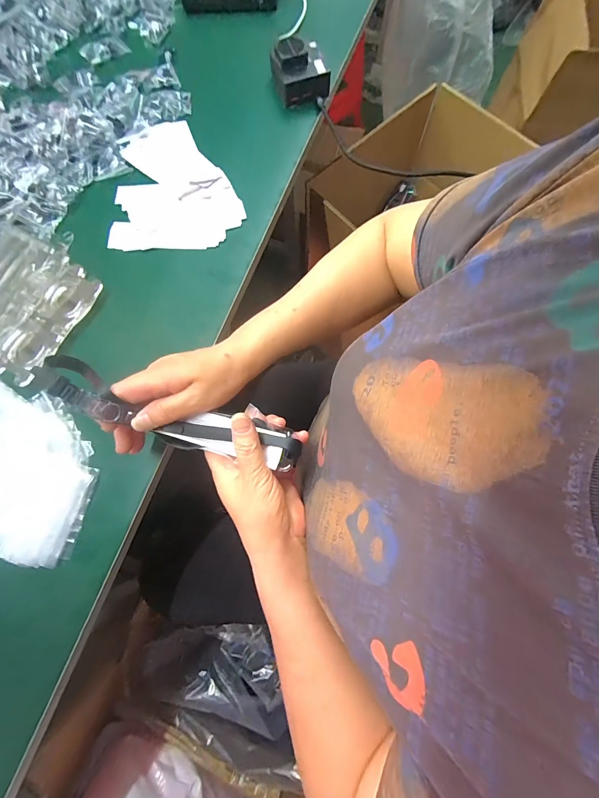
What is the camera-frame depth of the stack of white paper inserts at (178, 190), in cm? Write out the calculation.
Opposite edges: (114, 203), (243, 203)
Physical size across the view ≈ 18.0 cm
Size in pixels = 243 - 114 = 129 px
Focal length ≈ 330 px
Distance = focal length * physical size / size in pixels = 330 * 18.0 / 129 = 46.0 cm
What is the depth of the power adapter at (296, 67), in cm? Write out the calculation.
Opposite edges: (295, 35), (295, 107)
Physical size across the view ≈ 10.3 cm
Size in pixels = 107 - 35 = 72 px
Distance = focal length * physical size / size in pixels = 330 * 10.3 / 72 = 47.2 cm
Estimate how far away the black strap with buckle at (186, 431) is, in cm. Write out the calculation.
Opposite edges: (30, 372), (297, 459)
Physical size across the view ≈ 25.6 cm
Size in pixels = sqrt((297 - 30)^2 + (459 - 372)^2) = 281 px
Distance = focal length * physical size / size in pixels = 330 * 25.6 / 281 = 30.1 cm
